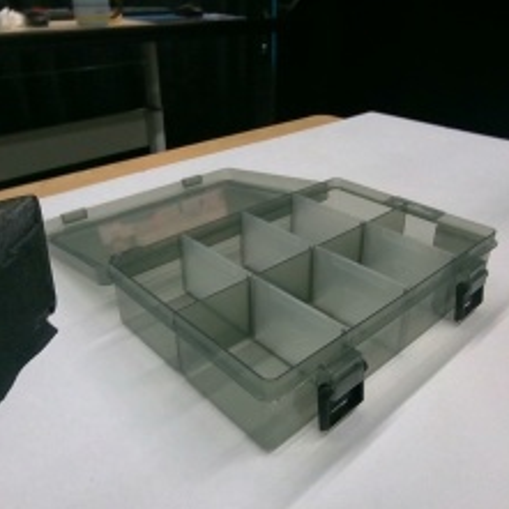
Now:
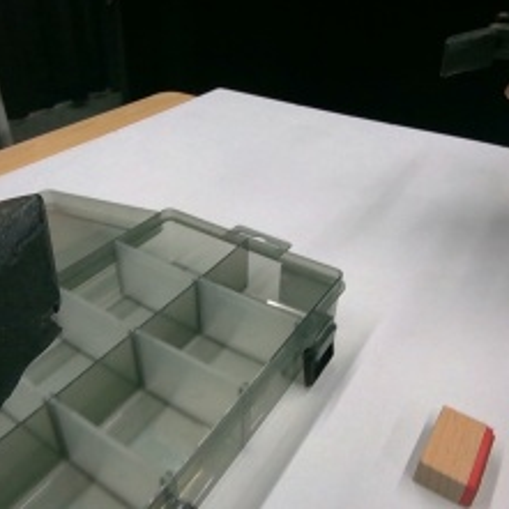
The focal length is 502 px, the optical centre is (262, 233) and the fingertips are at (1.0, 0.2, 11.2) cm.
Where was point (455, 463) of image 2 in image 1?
out of view
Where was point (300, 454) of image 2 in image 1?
[449, 367]
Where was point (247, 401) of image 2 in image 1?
[410, 302]
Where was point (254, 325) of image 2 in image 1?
[412, 262]
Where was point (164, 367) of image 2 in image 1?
[337, 279]
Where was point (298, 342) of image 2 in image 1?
[453, 274]
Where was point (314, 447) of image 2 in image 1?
[461, 365]
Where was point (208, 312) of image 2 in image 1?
[370, 251]
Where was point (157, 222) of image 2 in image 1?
[324, 188]
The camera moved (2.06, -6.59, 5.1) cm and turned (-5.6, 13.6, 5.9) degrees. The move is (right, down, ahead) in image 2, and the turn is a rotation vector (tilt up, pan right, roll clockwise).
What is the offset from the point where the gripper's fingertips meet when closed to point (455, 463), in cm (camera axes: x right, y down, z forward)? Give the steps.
In image 1: out of view, so can't triangulate
Depth: about 21.1 cm
Right of the camera: about 8.2 cm
Down from the camera: about 9.8 cm
From the fingertips = (right, down, depth) - fingertips = (8.2, 9.8, 21.1) - (1.0, 0.2, 11.2) = (7.2, 9.6, 9.9) cm
If I closed now, would that point be between the fingertips? no
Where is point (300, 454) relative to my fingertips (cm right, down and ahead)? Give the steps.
In image 1: (449, 367)
Lens distortion: small
Corrected for the turn = (449, 367) rotated by (5.6, -13.6, -5.9) degrees = (329, 297)
Shift in y = 297 - 454 = -157 px
Pixels from centre = 297 - 233 = 64 px
Depth = (focal length * move down - pixels from centre * move ahead) / shift = (502 * (-6.59) - 64 * 5.1) / (-157) = (-3308.18 - 326.4) / (-157) = -3634.58 / (-157) = 23.2 cm
Right of the camera = (x - centre x) * depth / focal length = (300 - 262) * 23.2 / 502 = 1.8 cm
Down from the camera = (y - centre y) * depth / focal length = (454 - 233) * 23.2 / 502 = 10.2 cm
From the fingertips = (right, down, depth) - fingertips = (1.8, 10.2, 23.2) - (1.0, 0.2, 11.2) = (0.8, 10.0, 12.0) cm
If I closed now, would that point be between the fingertips? no
